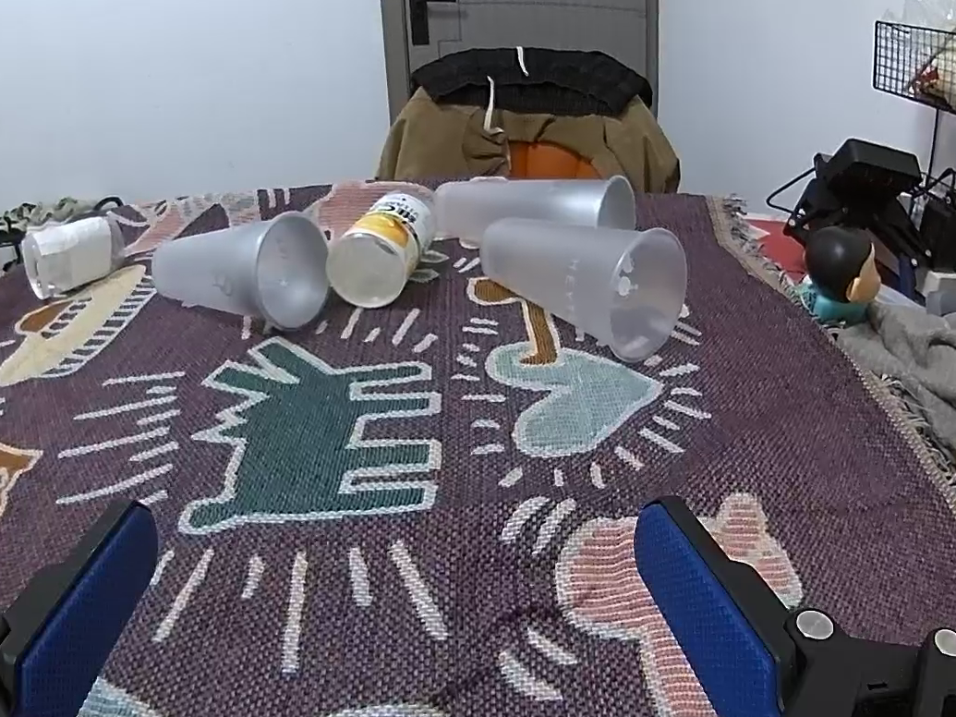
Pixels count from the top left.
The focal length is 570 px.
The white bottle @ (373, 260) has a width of 5.7 centimeters.
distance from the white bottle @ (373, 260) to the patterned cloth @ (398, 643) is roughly 28.4 centimeters
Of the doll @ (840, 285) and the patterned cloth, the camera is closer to the patterned cloth.
